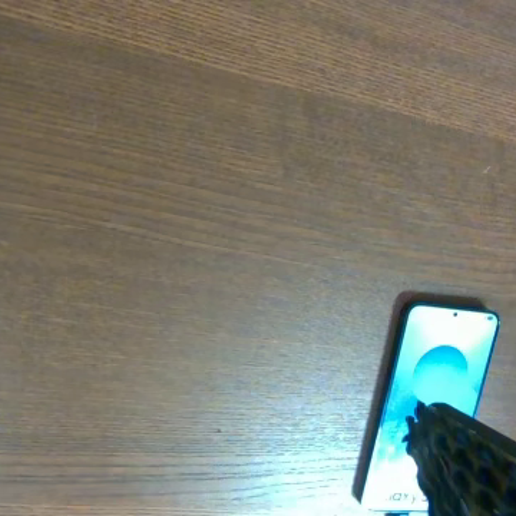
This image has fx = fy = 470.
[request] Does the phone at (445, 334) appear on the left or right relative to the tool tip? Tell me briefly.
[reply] Right for the phone at (445, 334).
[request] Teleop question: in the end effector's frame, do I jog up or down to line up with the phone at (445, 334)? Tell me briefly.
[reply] Go down.
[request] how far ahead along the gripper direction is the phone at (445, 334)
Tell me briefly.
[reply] Something like 19.4 cm.
